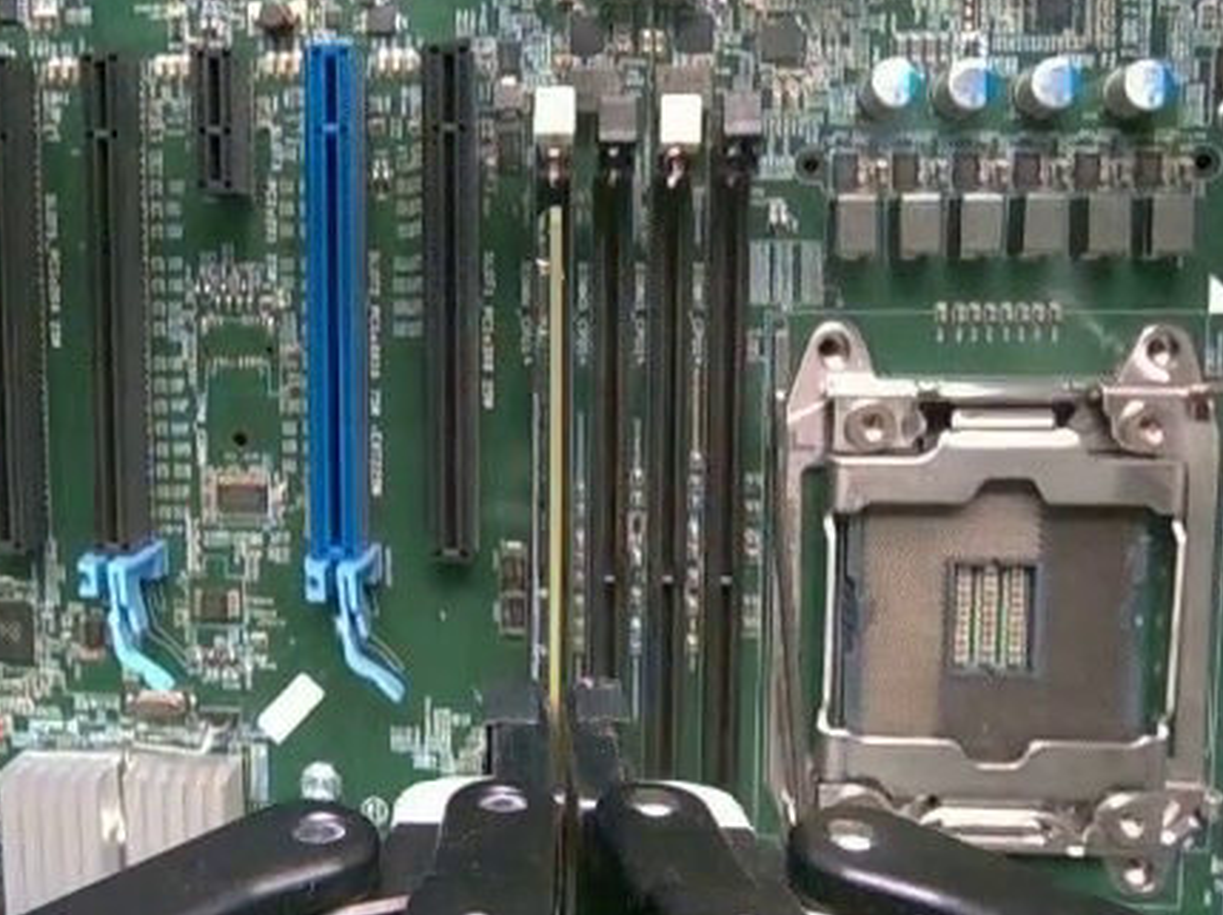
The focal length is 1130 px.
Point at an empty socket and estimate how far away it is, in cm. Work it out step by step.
Position in the image: (1002, 605)
Edge pixels: (832, 600), (1214, 603)
Size in the image = sqrt((1214 - 832)^2 + (603 - 600)^2) = 382 px
Actual size: about 6.6 cm
Distance from the camera = focal length * actual size / size in the image = 1130 * 6.6 / 382 = 19.5 cm
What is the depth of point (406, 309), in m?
0.205
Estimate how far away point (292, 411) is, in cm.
20.8
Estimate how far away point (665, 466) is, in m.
0.200
